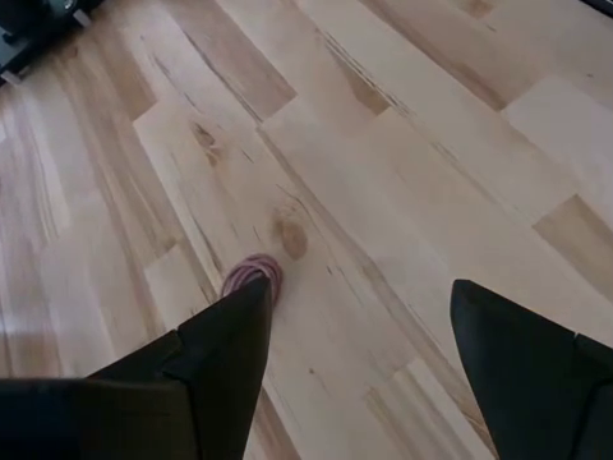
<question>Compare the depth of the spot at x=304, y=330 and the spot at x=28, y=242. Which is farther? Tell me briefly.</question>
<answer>The spot at x=28, y=242 is deeper.</answer>
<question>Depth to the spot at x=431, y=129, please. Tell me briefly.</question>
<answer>Looks like 27.6 centimeters.</answer>
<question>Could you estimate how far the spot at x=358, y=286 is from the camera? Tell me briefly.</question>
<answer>It's about 25.5 centimeters away.</answer>
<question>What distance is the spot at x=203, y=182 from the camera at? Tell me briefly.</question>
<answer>Estimated at 33.3 centimeters.</answer>
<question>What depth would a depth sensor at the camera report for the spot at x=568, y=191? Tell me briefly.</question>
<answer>Estimated at 22.9 centimeters.</answer>
